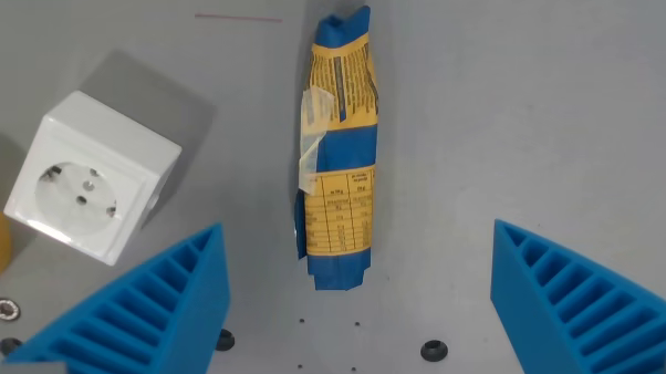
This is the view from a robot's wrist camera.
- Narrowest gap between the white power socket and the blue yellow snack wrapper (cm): 7 cm
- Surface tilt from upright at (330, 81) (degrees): 75°
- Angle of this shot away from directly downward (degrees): 22°
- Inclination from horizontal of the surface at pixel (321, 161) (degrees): 7°
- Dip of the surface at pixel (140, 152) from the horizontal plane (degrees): 89°
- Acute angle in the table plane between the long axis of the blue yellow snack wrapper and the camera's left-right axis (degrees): 88°
